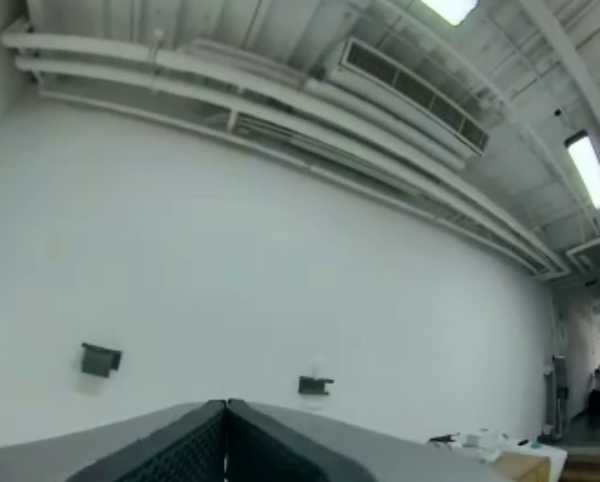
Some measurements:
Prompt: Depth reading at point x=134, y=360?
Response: about 1.1 m

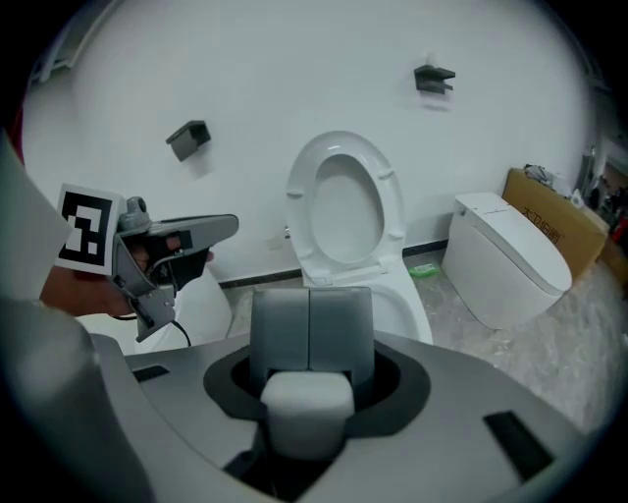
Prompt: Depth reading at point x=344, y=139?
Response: about 0.3 m

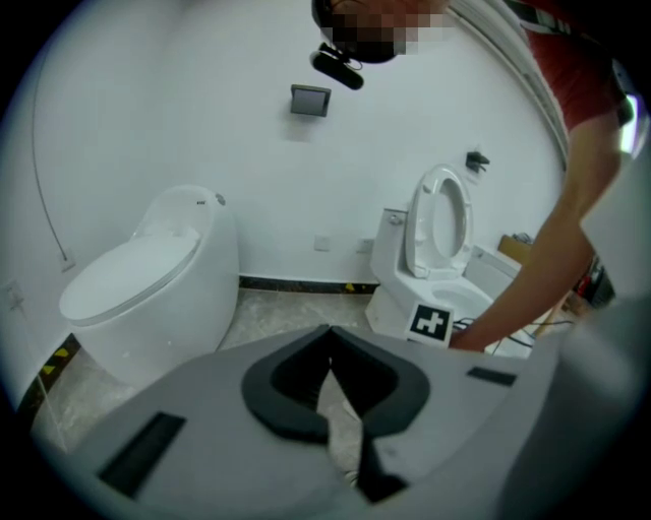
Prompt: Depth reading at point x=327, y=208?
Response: about 0.8 m

